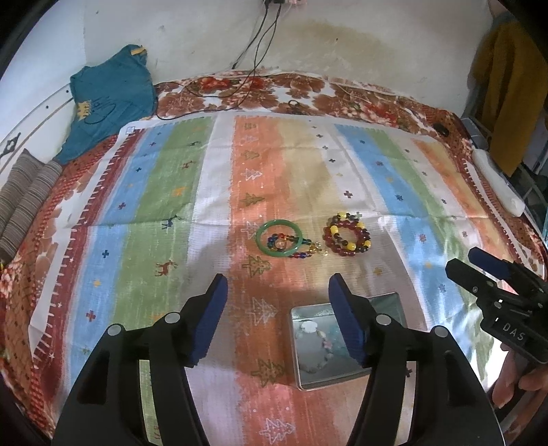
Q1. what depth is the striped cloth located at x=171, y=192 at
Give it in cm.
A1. 37.4 cm

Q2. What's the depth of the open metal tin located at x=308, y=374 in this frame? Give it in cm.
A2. 21.5 cm

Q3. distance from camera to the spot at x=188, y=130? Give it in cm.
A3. 51.5 cm

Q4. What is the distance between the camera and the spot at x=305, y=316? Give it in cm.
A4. 24.9 cm

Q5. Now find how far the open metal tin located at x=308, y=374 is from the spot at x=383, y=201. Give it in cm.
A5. 36.4 cm

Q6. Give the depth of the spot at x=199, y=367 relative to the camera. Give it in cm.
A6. 20.1 cm

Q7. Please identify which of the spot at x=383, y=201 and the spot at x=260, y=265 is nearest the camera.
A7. The spot at x=260, y=265

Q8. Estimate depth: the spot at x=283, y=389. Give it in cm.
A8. 20.1 cm

